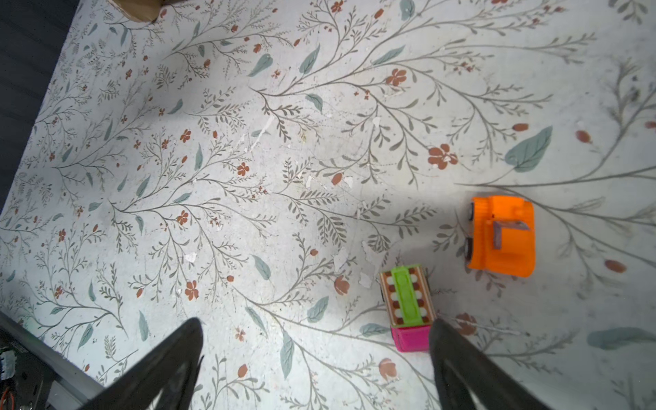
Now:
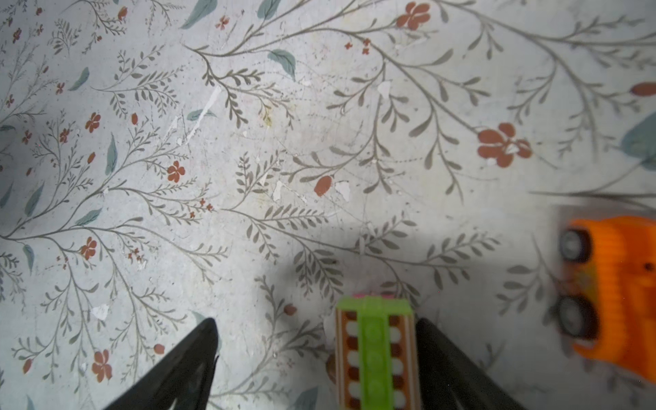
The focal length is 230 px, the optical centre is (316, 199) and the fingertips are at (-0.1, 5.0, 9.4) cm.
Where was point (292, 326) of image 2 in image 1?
[315, 262]
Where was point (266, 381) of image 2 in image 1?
[297, 294]
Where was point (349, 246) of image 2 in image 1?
[351, 214]
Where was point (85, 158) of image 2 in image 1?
[180, 159]
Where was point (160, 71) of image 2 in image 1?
[233, 104]
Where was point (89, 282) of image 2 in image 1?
[183, 239]
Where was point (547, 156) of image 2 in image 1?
[465, 163]
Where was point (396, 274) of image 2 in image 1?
[377, 230]
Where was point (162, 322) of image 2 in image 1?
[232, 262]
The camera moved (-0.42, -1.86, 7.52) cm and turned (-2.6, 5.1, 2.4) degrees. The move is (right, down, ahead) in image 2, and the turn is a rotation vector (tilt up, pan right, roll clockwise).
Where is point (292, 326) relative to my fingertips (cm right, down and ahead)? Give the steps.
Match in image 1: (315, 262)
Lens distortion: small
With the camera's turn undone = (315, 262) rotated by (2.6, -5.1, -2.4) degrees = (297, 252)
Parallax in y = 252 - 326 = -74 px
Pixels from centre = 252 - 199 = 53 px
Depth = (focal length · move down - pixels from centre · move ahead) / parallax = (230 · (-1.86) - 53 · 7.52) / (-74) = (-427.8 - 398.56) / (-74) = -826.36 / (-74) = 11.2 cm
Right of the camera ≈ -1.1 cm
Down from the camera ≈ 5.8 cm
From the fingertips = (right, down, depth) - fingertips = (-1.1, 5.8, 11.2) - (-0.1, 5.0, 9.4) = (-1.0, 0.8, 1.8) cm
If I closed now, would that point be between the fingertips? maybe
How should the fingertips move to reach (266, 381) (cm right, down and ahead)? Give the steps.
Match in image 1: (297, 294)
Lens distortion: small
With the camera's turn undone = (297, 294) rotated by (2.6, -5.1, -2.4) degrees = (280, 284)
Parallax in y = 284 - 381 = -97 px
Pixels from centre = 284 - 199 = 85 px
Depth = (focal length · move down - pixels from centre · move ahead) / parallax = (230 · (-1.86) - 85 · 7.52) / (-97) = (-427.8 - 639.2) / (-97) = -1067 / (-97) = 11.0 cm
Right of the camera ≈ -2.4 cm
Down from the camera ≈ 8.2 cm
From the fingertips = (right, down, depth) - fingertips = (-2.4, 8.2, 11.0) - (-0.1, 5.0, 9.4) = (-2.3, 3.2, 1.6) cm
If I closed now, would that point be between the fingertips? no
